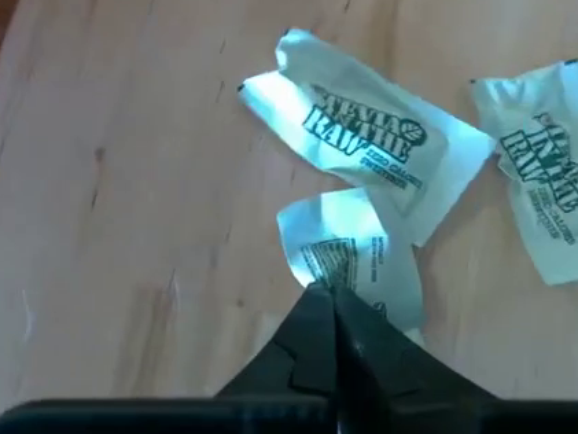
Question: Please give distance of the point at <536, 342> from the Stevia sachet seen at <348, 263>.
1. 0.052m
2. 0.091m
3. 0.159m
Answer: 1

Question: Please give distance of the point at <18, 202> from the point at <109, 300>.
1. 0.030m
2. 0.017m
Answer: 1

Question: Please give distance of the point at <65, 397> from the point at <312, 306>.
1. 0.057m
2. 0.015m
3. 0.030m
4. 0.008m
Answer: 1

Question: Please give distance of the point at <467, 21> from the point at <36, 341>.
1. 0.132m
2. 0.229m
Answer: 1

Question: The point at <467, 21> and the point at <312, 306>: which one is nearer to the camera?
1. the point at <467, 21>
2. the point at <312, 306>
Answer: 2

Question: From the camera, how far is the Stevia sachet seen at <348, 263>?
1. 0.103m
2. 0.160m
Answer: 1

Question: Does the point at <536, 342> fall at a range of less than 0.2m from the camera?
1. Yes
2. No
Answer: 1

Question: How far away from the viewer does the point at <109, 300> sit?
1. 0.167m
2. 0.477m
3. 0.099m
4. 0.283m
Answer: 3

